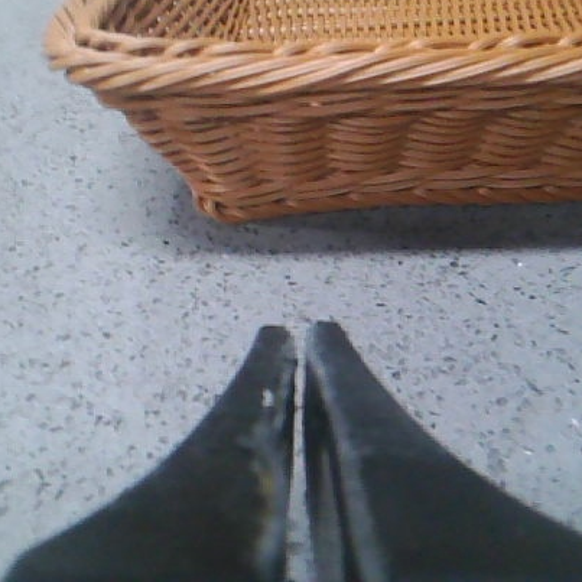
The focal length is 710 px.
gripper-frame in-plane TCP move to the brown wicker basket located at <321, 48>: right by 0 inches, then up by 2 inches
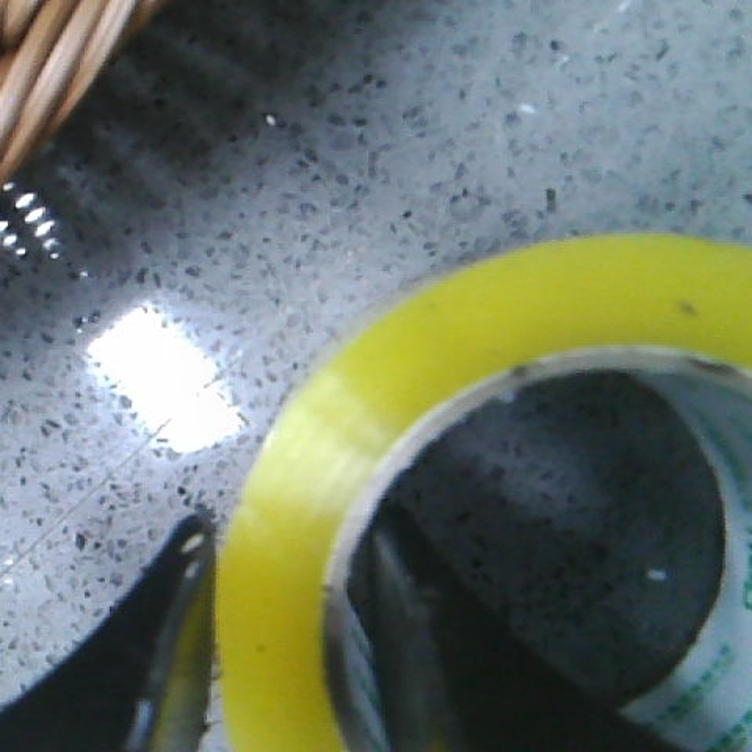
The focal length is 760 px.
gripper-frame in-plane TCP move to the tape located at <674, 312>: right by 2 inches, then up by 2 inches
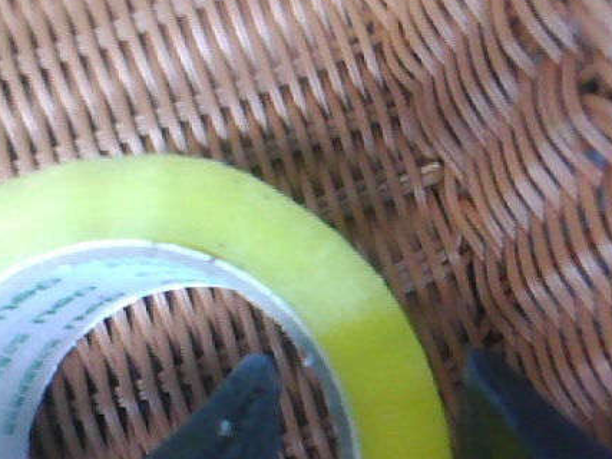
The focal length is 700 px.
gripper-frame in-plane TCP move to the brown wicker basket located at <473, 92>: right by 1 inch, then up by 2 inches
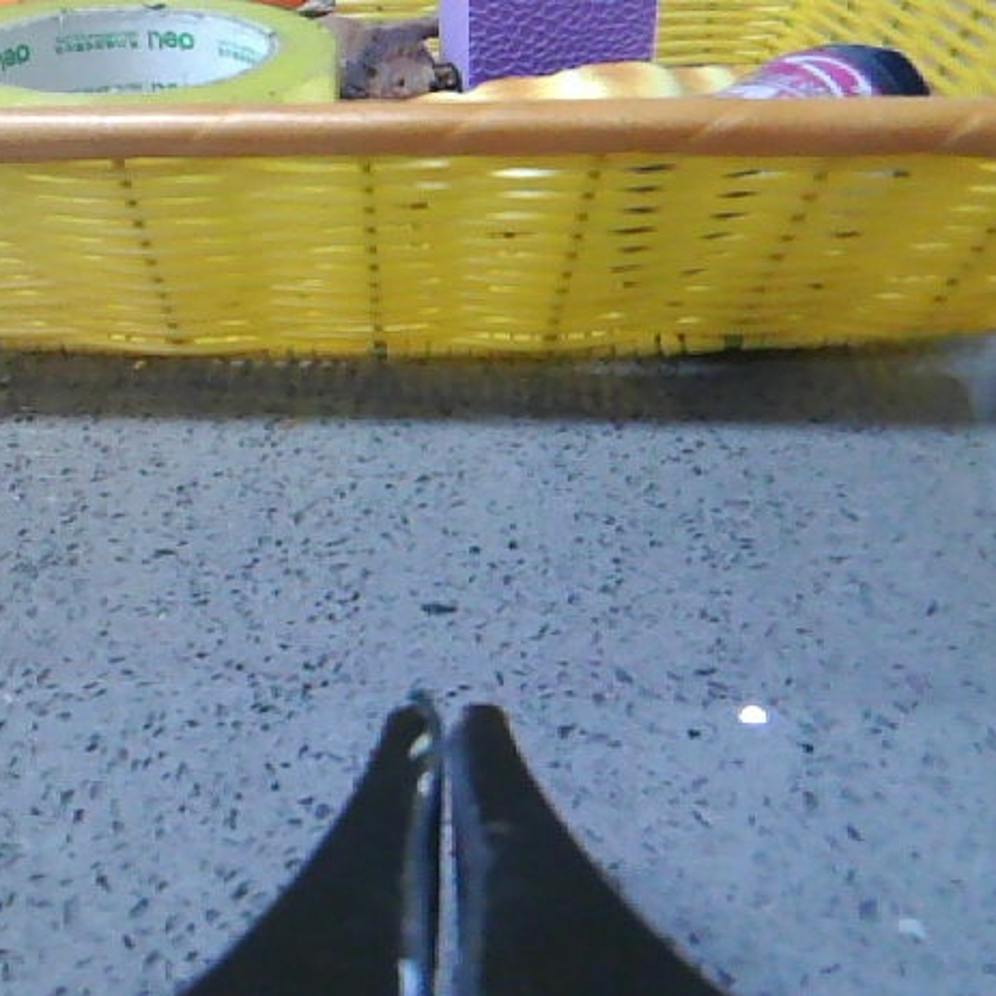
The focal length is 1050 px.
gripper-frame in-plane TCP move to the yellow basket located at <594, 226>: right by 1 inch, then up by 2 inches
